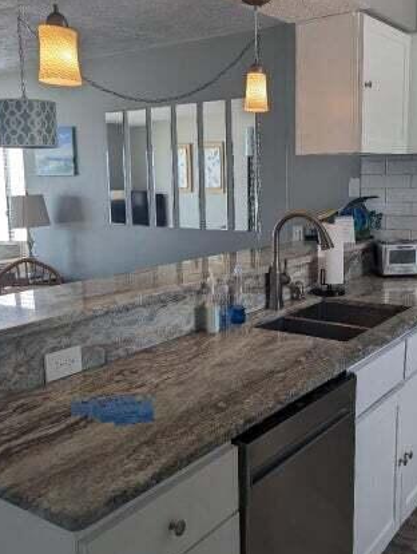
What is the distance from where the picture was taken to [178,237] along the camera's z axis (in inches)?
194

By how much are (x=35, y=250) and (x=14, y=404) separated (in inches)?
195

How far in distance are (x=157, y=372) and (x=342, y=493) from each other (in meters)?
0.69

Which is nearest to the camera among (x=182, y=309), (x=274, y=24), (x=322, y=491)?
(x=322, y=491)

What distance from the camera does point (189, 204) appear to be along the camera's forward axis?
4810 millimetres

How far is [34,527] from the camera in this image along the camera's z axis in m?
1.07

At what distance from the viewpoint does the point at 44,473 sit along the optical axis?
115cm

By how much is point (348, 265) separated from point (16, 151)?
4.73m

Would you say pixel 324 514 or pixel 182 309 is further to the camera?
pixel 182 309

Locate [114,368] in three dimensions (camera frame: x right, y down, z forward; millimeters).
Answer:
(-276, 269, 1767)

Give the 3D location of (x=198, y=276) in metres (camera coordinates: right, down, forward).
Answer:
(-0.04, 0.00, 2.23)

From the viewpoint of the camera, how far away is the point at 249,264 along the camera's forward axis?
2.52m

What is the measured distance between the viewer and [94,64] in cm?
533

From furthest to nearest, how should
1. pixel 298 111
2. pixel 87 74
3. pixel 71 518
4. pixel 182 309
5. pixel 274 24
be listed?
pixel 87 74 → pixel 274 24 → pixel 298 111 → pixel 182 309 → pixel 71 518

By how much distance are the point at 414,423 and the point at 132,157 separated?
3583 millimetres

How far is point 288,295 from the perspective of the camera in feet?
8.46

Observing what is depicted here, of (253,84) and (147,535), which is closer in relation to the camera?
(147,535)

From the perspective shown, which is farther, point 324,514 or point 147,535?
point 324,514

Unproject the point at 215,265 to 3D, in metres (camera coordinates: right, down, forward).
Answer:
(0.03, -0.05, 2.48)

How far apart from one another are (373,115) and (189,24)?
75.6 inches

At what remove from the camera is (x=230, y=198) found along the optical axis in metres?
4.51

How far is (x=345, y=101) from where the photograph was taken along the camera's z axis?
2700mm

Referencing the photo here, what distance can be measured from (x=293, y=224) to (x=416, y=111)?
1.20m
